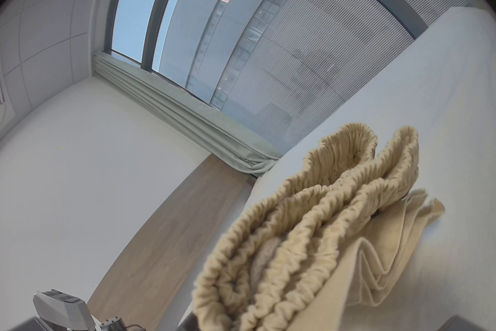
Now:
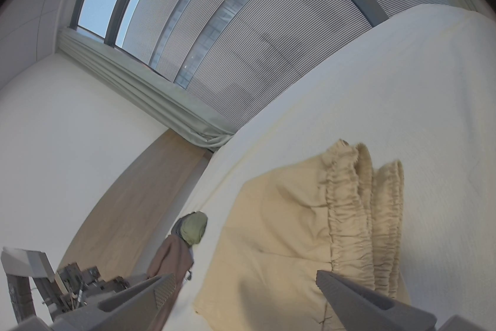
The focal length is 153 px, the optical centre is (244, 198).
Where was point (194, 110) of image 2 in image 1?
[237, 135]
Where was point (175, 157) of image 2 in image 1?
[218, 183]
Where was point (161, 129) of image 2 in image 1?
[203, 154]
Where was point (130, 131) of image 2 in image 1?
[172, 156]
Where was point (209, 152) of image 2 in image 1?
[253, 178]
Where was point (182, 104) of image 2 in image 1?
[223, 129]
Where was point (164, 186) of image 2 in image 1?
[207, 214]
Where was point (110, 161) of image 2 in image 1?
[152, 187]
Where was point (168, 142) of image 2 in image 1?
[211, 168]
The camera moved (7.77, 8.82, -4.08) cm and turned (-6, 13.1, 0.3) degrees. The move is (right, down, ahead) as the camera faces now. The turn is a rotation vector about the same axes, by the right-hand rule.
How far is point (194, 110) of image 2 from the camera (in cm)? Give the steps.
Match in image 1: (237, 135)
Lens distortion: too large to triangulate
Depth ≈ 104.0 cm
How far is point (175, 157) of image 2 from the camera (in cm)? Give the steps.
Match in image 1: (218, 183)
Lens distortion: too large to triangulate
Depth ≈ 110.7 cm
